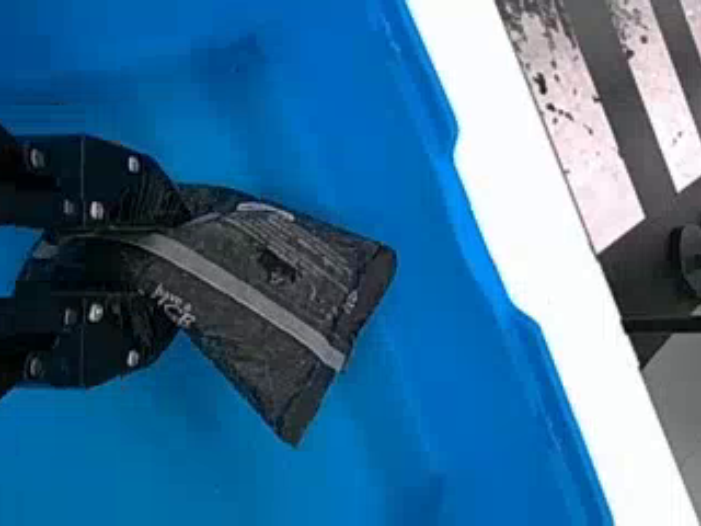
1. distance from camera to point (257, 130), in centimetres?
about 23.6 centimetres
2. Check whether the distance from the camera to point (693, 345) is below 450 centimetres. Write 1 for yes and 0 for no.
1
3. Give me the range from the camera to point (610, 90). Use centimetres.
about 189.2 centimetres
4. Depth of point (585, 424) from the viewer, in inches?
about 12.9 inches
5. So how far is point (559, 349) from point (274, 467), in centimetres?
about 20.8 centimetres
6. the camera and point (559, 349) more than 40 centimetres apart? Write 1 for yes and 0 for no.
0
